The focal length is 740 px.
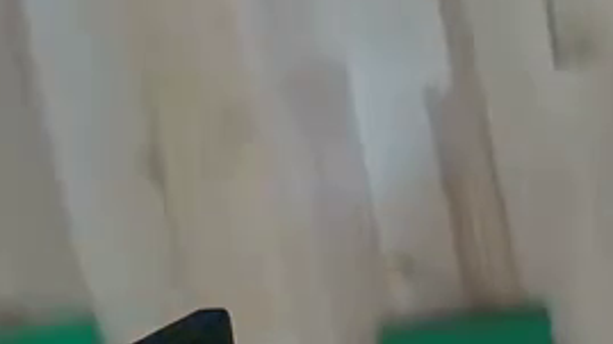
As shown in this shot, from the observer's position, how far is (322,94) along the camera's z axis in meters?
0.33

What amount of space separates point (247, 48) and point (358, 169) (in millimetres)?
71

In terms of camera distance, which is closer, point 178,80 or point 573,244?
point 573,244

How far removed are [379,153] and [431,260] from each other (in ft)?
0.17

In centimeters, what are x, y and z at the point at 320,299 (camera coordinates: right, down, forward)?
(0.7, 5.6, 33.0)

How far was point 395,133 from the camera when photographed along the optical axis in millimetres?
321

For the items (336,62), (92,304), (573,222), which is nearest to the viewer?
(573,222)

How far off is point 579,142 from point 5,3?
10.11 inches

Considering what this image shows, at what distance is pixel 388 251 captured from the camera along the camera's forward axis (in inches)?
12.72

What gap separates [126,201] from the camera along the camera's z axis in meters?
0.35

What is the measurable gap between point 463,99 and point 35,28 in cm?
18.9

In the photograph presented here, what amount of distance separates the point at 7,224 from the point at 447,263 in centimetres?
19.7

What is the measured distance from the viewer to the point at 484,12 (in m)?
0.31

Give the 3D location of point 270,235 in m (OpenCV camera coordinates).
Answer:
(-0.014, 0.028, 0.334)

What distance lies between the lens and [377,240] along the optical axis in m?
0.32

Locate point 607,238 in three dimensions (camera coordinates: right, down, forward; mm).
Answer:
(129, 28, 302)

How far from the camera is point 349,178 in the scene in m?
0.33

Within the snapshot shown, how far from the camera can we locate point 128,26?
346 mm

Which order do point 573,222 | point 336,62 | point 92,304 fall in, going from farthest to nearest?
point 92,304, point 336,62, point 573,222

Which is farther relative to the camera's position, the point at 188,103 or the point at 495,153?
the point at 188,103

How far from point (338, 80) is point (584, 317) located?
0.15 metres

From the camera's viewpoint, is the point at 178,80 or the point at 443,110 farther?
the point at 178,80

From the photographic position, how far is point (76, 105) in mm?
352
